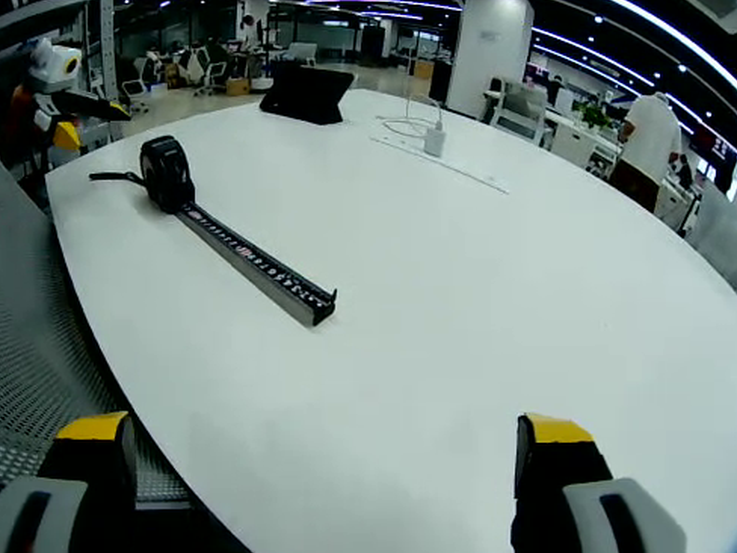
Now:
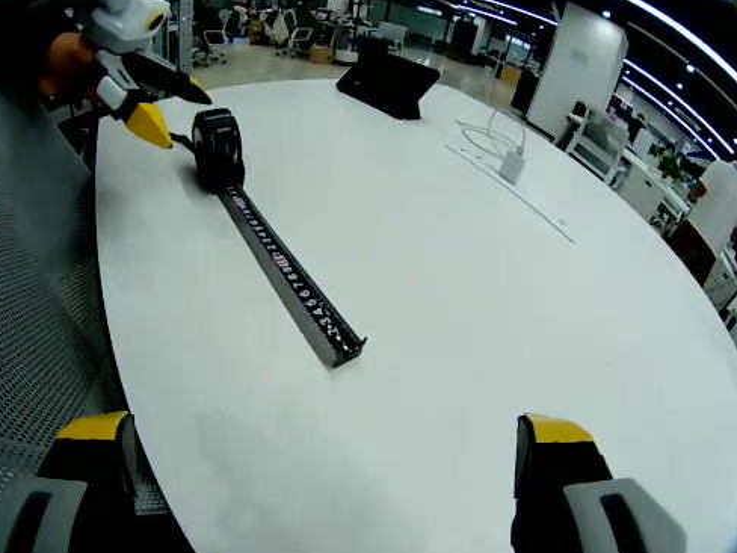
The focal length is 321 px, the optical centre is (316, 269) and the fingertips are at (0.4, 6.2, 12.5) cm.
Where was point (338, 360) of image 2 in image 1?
[315, 317]
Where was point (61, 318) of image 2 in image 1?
[48, 336]
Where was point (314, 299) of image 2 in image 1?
[282, 274]
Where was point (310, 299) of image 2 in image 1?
[278, 275]
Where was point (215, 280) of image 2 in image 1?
[188, 281]
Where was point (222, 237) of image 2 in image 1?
[186, 248]
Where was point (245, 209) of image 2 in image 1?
[202, 219]
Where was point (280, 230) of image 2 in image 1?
[237, 229]
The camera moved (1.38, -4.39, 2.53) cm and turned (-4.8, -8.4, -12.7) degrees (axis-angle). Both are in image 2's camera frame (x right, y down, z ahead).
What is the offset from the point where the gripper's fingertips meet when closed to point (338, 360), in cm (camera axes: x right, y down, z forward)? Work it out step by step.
In image 1: (315, 317)
Lens distortion: small
With the camera's turn undone = (315, 317) rotated by (4.8, 8.4, 12.7) degrees = (354, 294)
Shift in y = 294 - 360 = -66 px
Pixels from centre = 294 - 269 = 25 px
Depth = (focal length · move down - pixels from centre · move ahead) / shift = (321 · (-4.39) - 25 · 2.53) / (-66) = (-1409.19 - 63.25) / (-66) = -1472.44 / (-66) = 22.3 cm
Right of the camera ≈ 1.6 cm
Down from the camera ≈ 6.5 cm
Offset = (right, down, depth) - fingertips = (1.6, 6.5, 22.3) - (0.4, 6.2, 12.5) = (1.2, 0.3, 9.8) cm
If I closed now, would that point be between the fingertips? no
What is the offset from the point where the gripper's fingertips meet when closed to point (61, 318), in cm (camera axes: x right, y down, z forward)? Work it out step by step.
In image 1: (48, 336)
Lens distortion: too large to triangulate
Depth by eye ≈ 19.1 cm
Right of the camera ≈ -20.0 cm
Down from the camera ≈ 3.8 cm
Offset = (right, down, depth) - fingertips = (-20.0, 3.8, 19.1) - (0.4, 6.2, 12.5) = (-20.4, -2.4, 6.6) cm
If I closed now, would that point be between the fingertips? no
